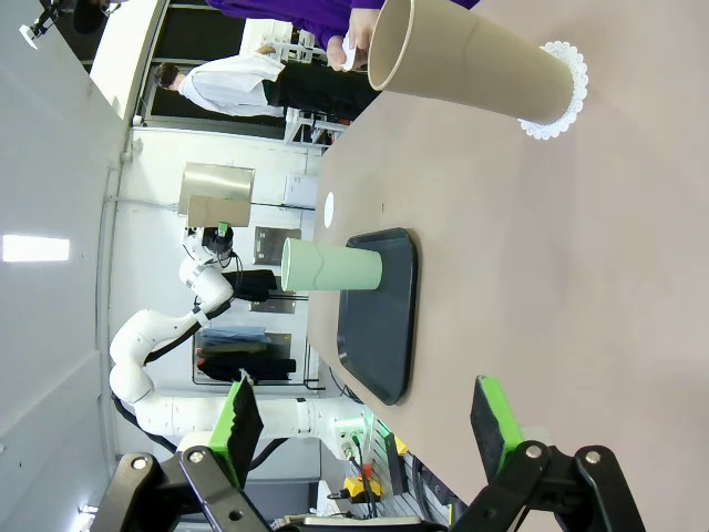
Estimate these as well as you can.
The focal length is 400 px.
The scene depth at the spot at pixel (113,448) is 3.56 m.
As for the spot at pixel (146,236) and the tan cup at (465,61), the farther away is the spot at pixel (146,236).
Straight-line distance, the tan cup at (465,61) to the spot at pixel (168,52): 5.17 m.
The spot at pixel (627,120) appears at a camera distance of 0.23 m.
Ranking the spot at pixel (393,462) and the spot at pixel (326,224) by depth, the farther comes out as the spot at pixel (326,224).
The actual distance between the spot at pixel (393,462) and the spot at pixel (326,224) is close to 0.64 m.
Comparing how far the spot at pixel (254,100) and the spot at pixel (168,52) are from the camera, the nearer is the spot at pixel (254,100).
